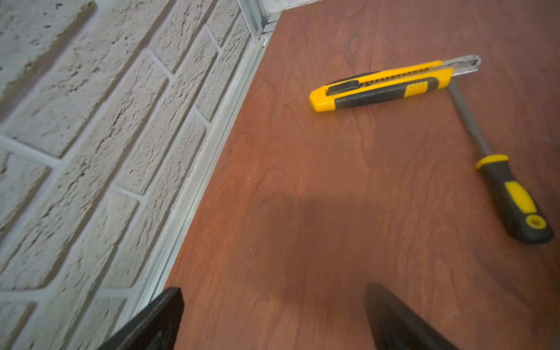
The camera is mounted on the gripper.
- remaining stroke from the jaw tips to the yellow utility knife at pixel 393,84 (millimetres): 164
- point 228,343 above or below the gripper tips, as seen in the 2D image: below
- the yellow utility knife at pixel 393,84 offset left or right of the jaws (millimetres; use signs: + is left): -124
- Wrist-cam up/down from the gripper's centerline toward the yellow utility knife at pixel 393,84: up
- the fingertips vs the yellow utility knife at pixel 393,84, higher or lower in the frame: lower
